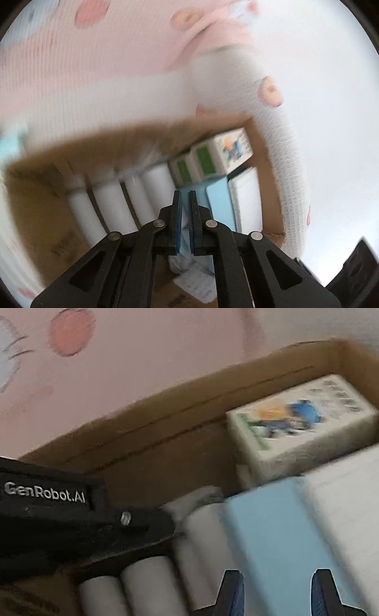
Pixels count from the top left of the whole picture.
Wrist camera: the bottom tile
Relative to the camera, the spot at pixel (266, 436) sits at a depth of 215 millimetres.
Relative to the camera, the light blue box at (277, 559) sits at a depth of 188 millimetres.
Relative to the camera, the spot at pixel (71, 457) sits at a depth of 238 millimetres.
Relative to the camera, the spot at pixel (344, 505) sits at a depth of 187 millimetres.
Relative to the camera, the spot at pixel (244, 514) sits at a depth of 206 millimetres.
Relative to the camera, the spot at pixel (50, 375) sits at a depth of 503 millimetres.
